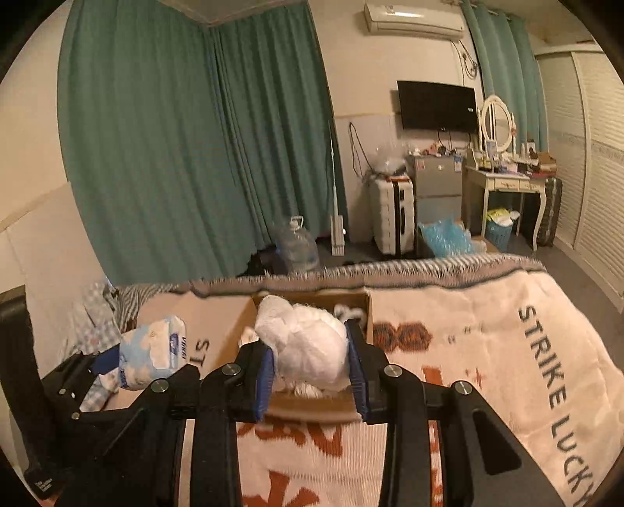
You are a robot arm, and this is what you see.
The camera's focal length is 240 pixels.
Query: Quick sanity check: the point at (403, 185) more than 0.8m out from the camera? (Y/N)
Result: Y
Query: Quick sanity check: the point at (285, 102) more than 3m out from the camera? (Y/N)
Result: N
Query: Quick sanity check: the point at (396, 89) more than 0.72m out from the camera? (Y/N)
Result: Y
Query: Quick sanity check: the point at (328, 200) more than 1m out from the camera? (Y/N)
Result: Y
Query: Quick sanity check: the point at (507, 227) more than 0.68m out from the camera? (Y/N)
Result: Y
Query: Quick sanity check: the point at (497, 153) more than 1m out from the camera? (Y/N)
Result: Y
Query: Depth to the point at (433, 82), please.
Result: Depth: 1.36m.
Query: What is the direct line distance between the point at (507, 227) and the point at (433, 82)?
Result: It's about 1.34m.
